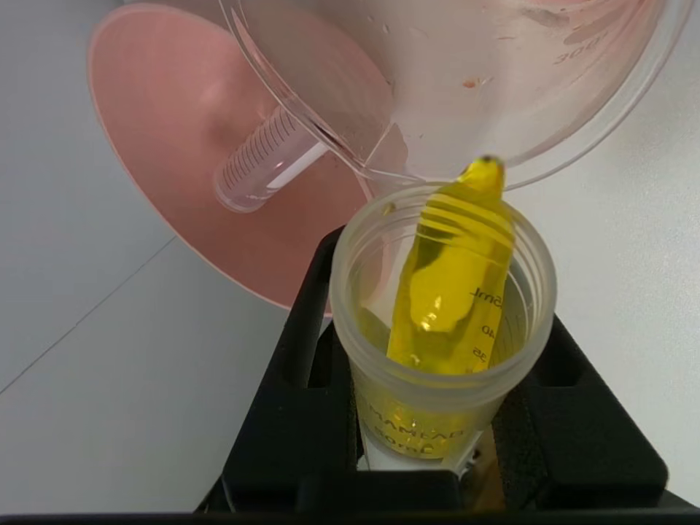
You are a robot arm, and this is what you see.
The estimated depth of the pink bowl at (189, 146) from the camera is 10.0 inches.
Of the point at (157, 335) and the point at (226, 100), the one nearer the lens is the point at (226, 100).
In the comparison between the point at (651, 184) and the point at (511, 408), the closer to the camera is the point at (511, 408).
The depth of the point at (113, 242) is 14.0 inches.
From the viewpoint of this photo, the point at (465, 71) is 7.7 inches away.
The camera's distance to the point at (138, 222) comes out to 14.5 inches.
